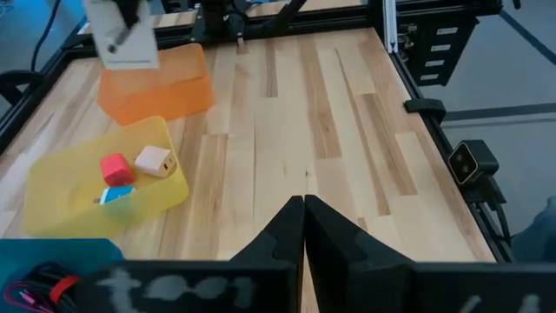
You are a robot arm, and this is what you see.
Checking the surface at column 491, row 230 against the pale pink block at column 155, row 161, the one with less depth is the surface at column 491, row 230.
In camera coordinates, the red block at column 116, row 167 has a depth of 40.4 cm.
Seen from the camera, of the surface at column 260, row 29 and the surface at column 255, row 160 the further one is the surface at column 260, row 29.
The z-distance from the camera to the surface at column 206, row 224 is 37.6 cm.
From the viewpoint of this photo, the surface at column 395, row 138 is 44.9 cm away.
